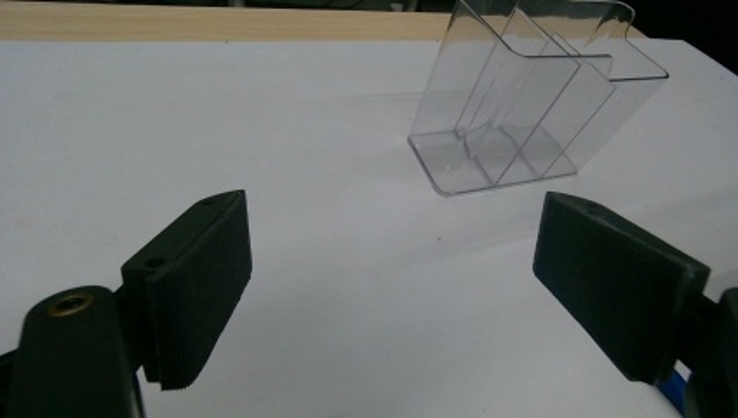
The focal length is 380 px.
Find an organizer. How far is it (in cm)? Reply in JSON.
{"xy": [542, 80], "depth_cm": 18.7}
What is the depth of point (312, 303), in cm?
18.7
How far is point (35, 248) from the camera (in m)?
0.177
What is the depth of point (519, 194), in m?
0.264
